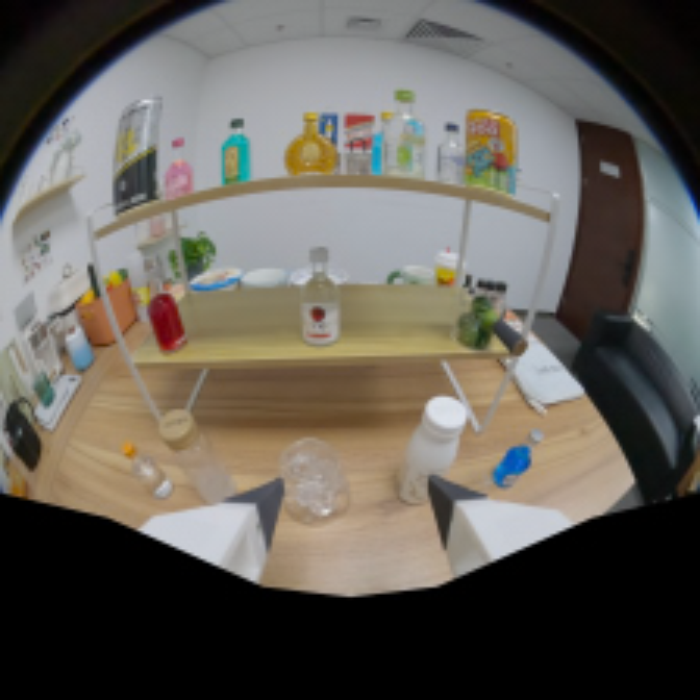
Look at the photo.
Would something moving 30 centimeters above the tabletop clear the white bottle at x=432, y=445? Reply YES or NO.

YES

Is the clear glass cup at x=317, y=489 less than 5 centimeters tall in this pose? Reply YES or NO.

NO

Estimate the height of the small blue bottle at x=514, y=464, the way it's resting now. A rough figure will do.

about 10 centimeters

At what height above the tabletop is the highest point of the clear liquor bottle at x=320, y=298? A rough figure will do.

about 25 centimeters

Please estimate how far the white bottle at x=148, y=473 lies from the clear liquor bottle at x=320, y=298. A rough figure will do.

about 30 centimeters

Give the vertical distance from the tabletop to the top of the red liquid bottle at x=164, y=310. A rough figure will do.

about 23 centimeters

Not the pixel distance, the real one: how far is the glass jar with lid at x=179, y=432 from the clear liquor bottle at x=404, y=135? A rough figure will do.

about 32 centimeters

